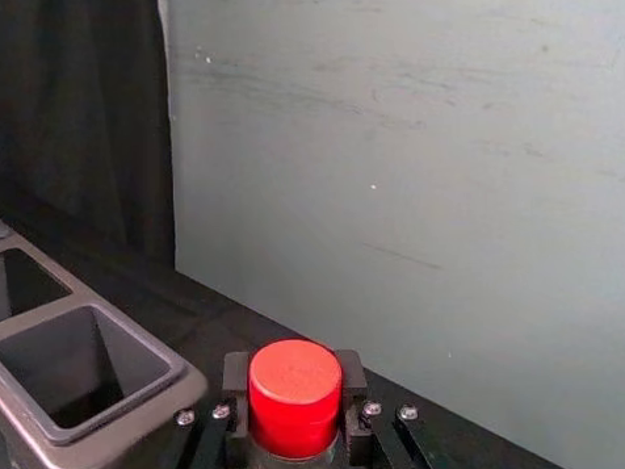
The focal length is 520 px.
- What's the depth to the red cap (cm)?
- 13.3 cm
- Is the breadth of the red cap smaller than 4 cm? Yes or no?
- Yes
